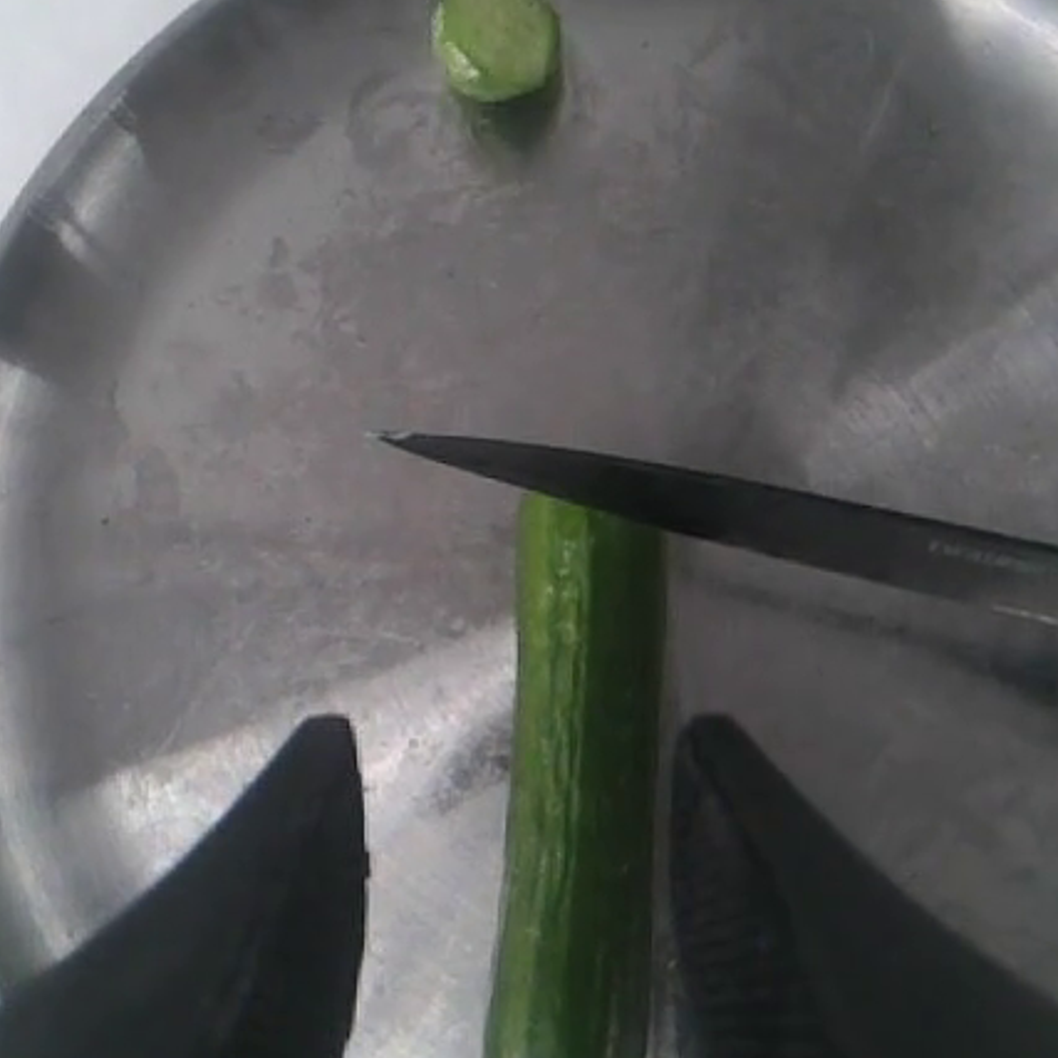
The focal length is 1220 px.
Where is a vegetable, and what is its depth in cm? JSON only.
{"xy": [568, 1004], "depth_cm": 17.0}
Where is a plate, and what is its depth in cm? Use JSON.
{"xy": [888, 224], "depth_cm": 21.7}
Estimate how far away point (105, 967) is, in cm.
7.5
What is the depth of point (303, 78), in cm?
22.8
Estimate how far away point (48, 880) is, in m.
0.202
